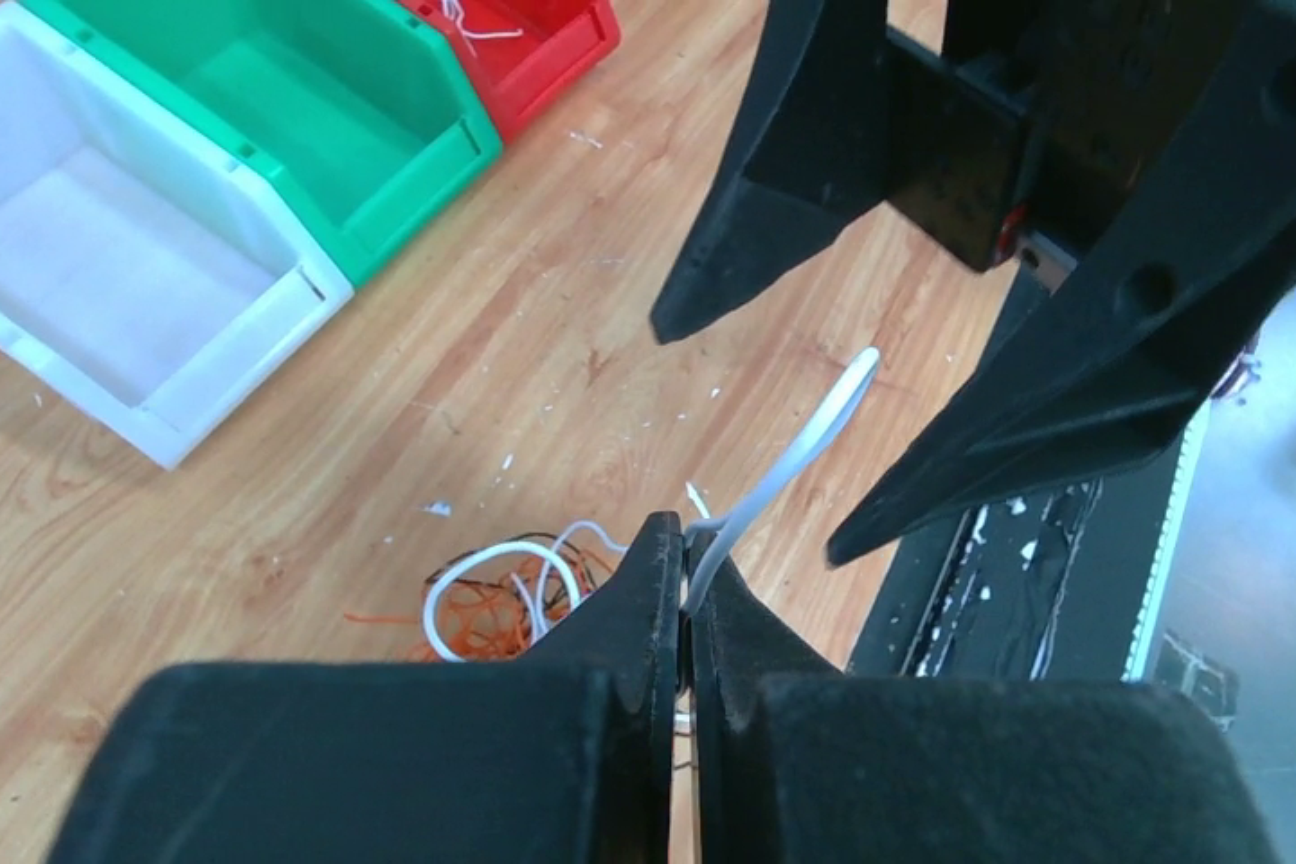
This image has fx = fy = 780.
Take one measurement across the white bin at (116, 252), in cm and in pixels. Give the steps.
Real size ~ 12.4 cm
Opposite edges: (7, 351), (174, 117)
Size in the image = sqrt((174 - 7)**2 + (351 - 117)**2) = 287 px
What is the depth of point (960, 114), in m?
0.174
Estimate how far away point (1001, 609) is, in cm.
45.3
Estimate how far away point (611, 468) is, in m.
0.423
